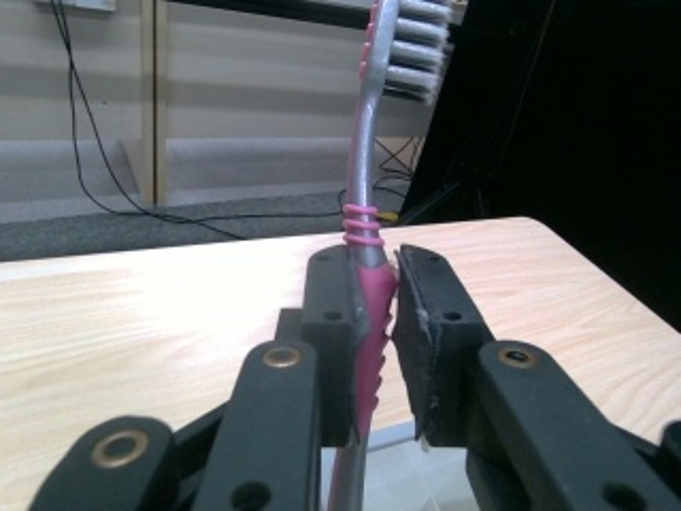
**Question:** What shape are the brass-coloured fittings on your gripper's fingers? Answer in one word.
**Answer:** Round

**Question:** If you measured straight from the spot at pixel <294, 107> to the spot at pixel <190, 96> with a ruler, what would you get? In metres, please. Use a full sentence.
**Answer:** The spot at pixel <294, 107> and the spot at pixel <190, 96> sit about 0.34 meters from each other.

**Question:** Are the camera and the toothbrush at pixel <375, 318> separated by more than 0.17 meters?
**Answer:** no

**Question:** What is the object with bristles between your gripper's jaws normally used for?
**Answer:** Cleaning teeth

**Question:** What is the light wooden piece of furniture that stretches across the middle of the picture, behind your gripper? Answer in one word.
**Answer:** Table

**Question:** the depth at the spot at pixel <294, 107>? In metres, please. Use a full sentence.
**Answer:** The camera is separated from the spot at pixel <294, 107> by 1.53 meters.

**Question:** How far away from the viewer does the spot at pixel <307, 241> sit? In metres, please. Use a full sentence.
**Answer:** The spot at pixel <307, 241> lies at roughly 0.43 meters from the camera.

